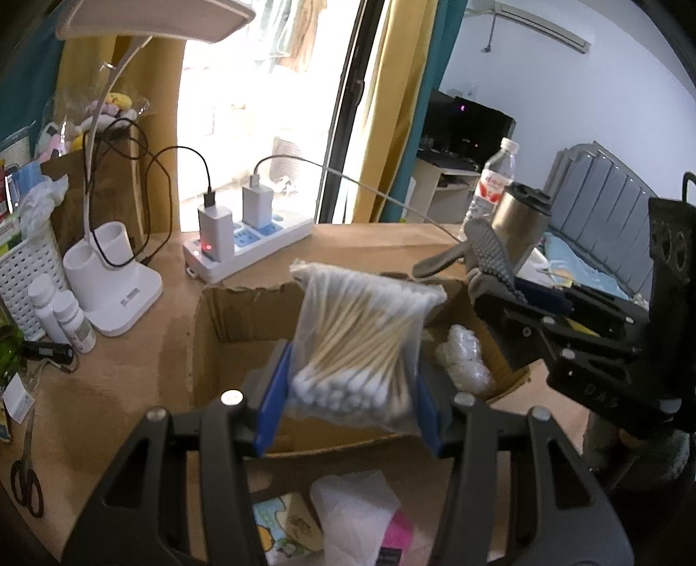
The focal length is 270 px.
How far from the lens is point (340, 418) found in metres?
0.096

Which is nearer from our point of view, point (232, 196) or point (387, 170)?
point (387, 170)

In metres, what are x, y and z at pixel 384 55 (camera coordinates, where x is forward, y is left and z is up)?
(0.643, -0.127, 0.748)

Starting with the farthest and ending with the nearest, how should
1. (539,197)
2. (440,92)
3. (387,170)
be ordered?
1. (440,92)
2. (387,170)
3. (539,197)

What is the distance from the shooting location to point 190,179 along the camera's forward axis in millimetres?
1675

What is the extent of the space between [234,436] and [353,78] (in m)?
1.225

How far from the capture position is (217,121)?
4.724 ft

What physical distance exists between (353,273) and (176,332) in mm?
206

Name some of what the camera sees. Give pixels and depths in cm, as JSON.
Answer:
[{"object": "counter", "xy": [130, 370], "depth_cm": 17.6}, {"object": "cardboard box", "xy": [244, 314], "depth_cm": 21.0}]

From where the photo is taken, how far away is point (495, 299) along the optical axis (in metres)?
0.139

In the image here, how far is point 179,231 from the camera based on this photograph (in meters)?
0.348

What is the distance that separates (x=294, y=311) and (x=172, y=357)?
12.8 cm

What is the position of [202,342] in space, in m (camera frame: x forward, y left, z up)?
(0.170, 0.104, -0.045)

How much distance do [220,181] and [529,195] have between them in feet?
7.081

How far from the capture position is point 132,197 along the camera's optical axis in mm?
246

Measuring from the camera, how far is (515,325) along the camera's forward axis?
0.124 metres

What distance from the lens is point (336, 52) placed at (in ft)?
3.040

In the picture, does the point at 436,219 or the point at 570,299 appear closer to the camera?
the point at 570,299
